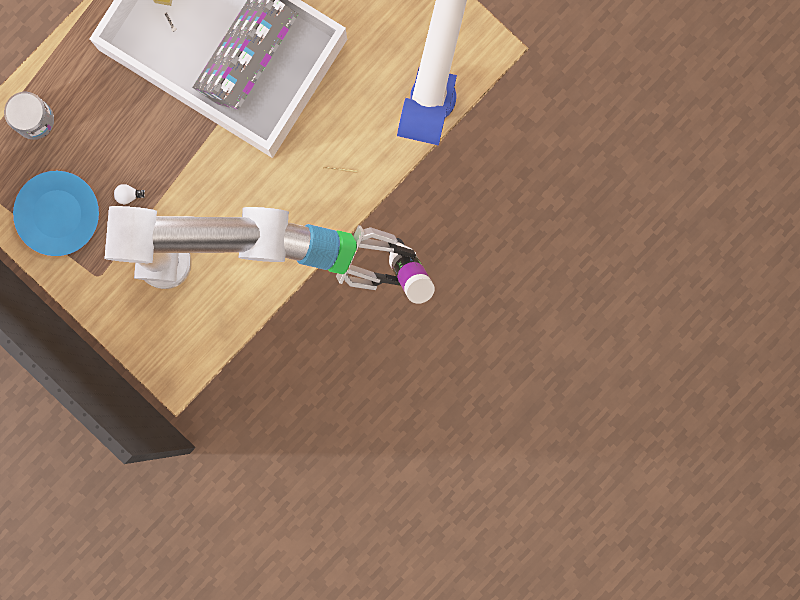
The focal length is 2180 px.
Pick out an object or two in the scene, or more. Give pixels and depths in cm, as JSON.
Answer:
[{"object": "plate", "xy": [56, 213], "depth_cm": 400.8}, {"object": "box", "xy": [245, 52], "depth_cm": 385.9}]

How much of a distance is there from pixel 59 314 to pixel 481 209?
3.229ft

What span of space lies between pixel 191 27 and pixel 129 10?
0.386 ft

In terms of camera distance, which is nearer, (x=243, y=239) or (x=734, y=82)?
(x=243, y=239)

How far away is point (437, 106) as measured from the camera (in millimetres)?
3539

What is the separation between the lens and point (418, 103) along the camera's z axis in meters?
3.537

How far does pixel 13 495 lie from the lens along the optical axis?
4.902 m

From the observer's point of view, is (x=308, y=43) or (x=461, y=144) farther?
(x=461, y=144)

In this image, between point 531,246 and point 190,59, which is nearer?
point 190,59

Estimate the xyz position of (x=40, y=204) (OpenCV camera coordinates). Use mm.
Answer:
(-662, -176, 4009)

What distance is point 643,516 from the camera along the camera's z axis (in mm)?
4896

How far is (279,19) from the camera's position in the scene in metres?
3.870

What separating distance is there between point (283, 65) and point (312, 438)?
1156mm

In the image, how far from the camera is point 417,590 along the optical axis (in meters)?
4.888

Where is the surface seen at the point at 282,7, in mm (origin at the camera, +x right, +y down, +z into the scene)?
(-209, -520, 3868)

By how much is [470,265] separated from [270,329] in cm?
47.5

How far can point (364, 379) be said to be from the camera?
193.48 inches

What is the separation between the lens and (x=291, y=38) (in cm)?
402.6
